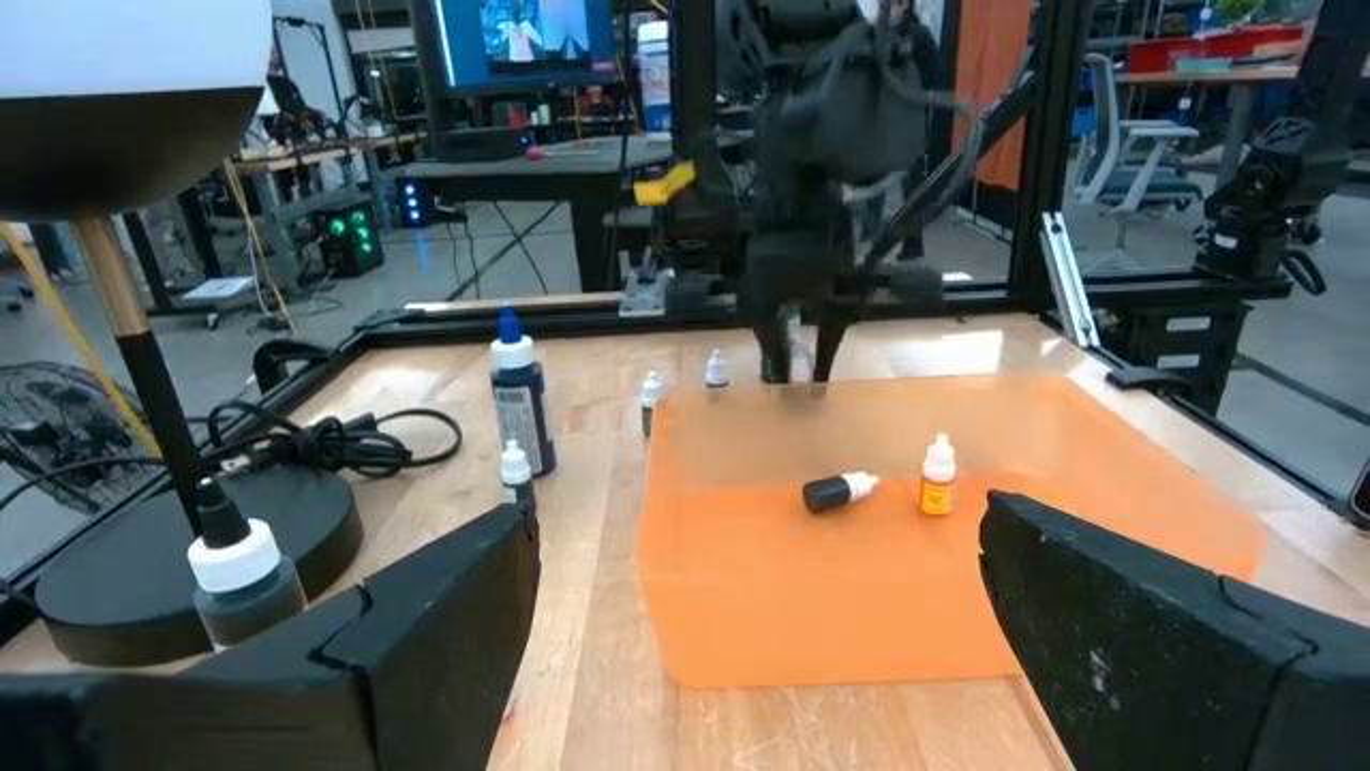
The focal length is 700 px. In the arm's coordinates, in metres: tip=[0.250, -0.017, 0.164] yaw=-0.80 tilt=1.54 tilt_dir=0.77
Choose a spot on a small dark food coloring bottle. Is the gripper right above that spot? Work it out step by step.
Small dark food coloring bottle: at (249, 592)
Going straight down, the gripper lands: below the picture
Error right in the picture ≈ -0.173 m
Error up in the picture ≈ 0.106 m
Picture right, in the arm's axes = (cos(yaw), sin(yaw)) = (cos(-0.80), sin(-0.80)) = (0.697, -0.717)
Picture up, in the arm's axes = (-sin(yaw), cos(yaw)) = (0.717, 0.697)
Move = error right · picture right + error up · picture up = -0.173 · (0.697, -0.717) + 0.106 · (0.717, 0.697) = (-0.045, 0.198) m
Target = tip + move = (0.250, -0.017) + (-0.045, 0.198) = (0.205, 0.181) m
Distance to move = √((-0.045)² + 0.198²) = 0.203 m
Lined up (within 0.02 m)? 0.203 ≥ 0.02, so no
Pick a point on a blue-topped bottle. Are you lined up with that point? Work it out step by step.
Blue-topped bottle: at (516, 378)
Going straight down, the gripper lands: below the picture
Error right in the picture ≈ -0.130 m
Error up in the picture ≈ 0.324 m
Picture right, in the arm's axes = (cos(yaw), sin(yaw)) = (cos(-0.80), sin(-0.80)) = (0.697, -0.717)
Picture up, in the arm's axes = (-sin(yaw), cos(yaw)) = (0.717, 0.697)
Move = error right · picture right + error up · picture up = -0.130 · (0.697, -0.717) + 0.324 · (0.717, 0.697) = (0.142, 0.319) m
Target = tip + move = (0.250, -0.017) + (0.142, 0.319) = (0.392, 0.302) m
Distance to move = √(0.142² + 0.319²) = 0.349 m
Lined up (within 0.02 m)? 0.349 ≥ 0.02, so no
